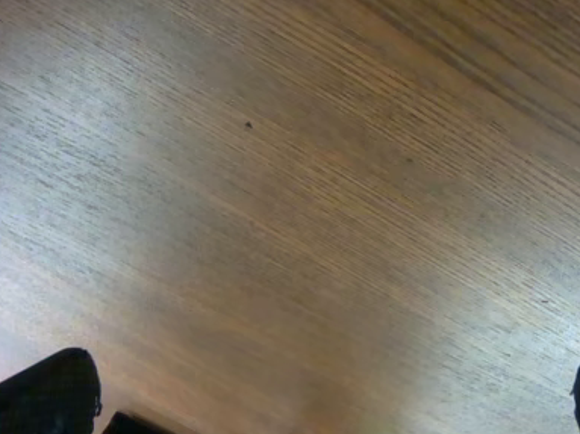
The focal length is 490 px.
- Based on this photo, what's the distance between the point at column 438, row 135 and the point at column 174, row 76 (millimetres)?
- roughly 107mm
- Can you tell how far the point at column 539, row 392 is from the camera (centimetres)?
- Around 23.9cm.
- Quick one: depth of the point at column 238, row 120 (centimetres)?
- I'd estimate 20.3cm.
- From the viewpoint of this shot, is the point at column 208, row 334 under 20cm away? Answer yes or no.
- no
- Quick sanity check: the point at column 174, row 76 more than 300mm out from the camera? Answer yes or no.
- no
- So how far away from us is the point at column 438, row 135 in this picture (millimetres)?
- 180mm or so.
